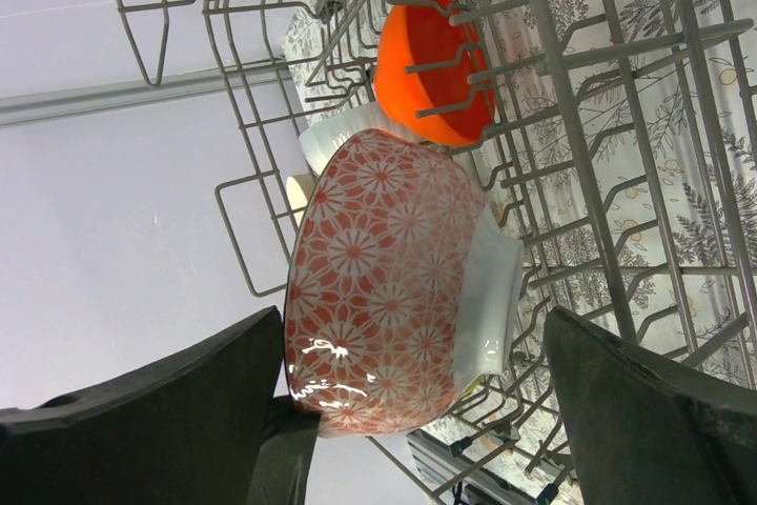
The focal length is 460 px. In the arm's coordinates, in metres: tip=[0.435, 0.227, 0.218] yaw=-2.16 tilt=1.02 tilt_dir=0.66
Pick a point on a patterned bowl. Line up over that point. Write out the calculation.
Patterned bowl: at (407, 263)
Spot straight below the gripper: (744, 168)
Error right in the picture ≈ 0.005 m (measured in the arm's xy plane; from this camera angle, the point appears left of the landing spot)
Error up in the picture ≈ 0.025 m (measured in the arm's xy plane; from this camera angle, the point appears below the landing spot)
Picture right, in the arm's axes = (cos(yaw), sin(yaw)) = (cos(-2.16), sin(-2.16)) = (-0.556, -0.831)
Picture up, in the arm's axes = (-sin(yaw), cos(yaw)) = (0.831, -0.556)
Move = error right × picture right + error up × picture up = 0.005 × (-0.556, -0.831) + 0.025 × (0.831, -0.556) = (0.018, -0.018) m
Goal = tip + move = (0.435, 0.227) + (0.018, -0.018) = (0.453, 0.209) m
Length of the move = √(0.018² + (-0.018)²) = 0.025 m
Lined up to begin with (within 0.02 m)? 0.025 ≥ 0.02, so no
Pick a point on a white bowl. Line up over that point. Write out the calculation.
White bowl: at (324, 137)
Spot straight below the gripper: (744, 168)
Error right in the picture ≈ -0.245 m
Error up in the picture ≈ -0.028 m (measured in the arm's xy plane; from this camera angle, the point appears above the landing spot)
Picture right, in the arm's axes = (cos(yaw), sin(yaw)) = (cos(-2.16), sin(-2.16)) = (-0.556, -0.831)
Picture up, in the arm's axes = (-sin(yaw), cos(yaw)) = (0.831, -0.556)
Move = error right × picture right + error up × picture up = -0.245 × (-0.556, -0.831) + (-0.028) × (0.831, -0.556) = (0.113, 0.219) m
Goal = tip + move = (0.435, 0.227) + (0.113, 0.219) = (0.548, 0.446) m
Length of the move = √(0.113² + 0.219²) = 0.246 m
Lined up to begin with (within 0.02 m)? 0.246 ≥ 0.02, so no
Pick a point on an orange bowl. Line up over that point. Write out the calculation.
Orange bowl: at (423, 41)
Spot straight below the gripper: (744, 168)
Error right in the picture ≈ -0.160 m
Error up in the picture ≈ 0.051 m
Picture right, in the arm's axes = (cos(yaw), sin(yaw)) = (cos(-2.16), sin(-2.16)) = (-0.556, -0.831)
Picture up, in the arm's axes = (-sin(yaw), cos(yaw)) = (0.831, -0.556)
Move = error right × picture right + error up × picture up = -0.160 × (-0.556, -0.831) + 0.051 × (0.831, -0.556) = (0.131, 0.105) m
Goal = tip + move = (0.435, 0.227) + (0.131, 0.105) = (0.566, 0.332) m
Length of the move = √(0.131² + 0.105²) = 0.168 m
Lined up to begin with (within 0.02 m)? 0.168 ≥ 0.02, so no
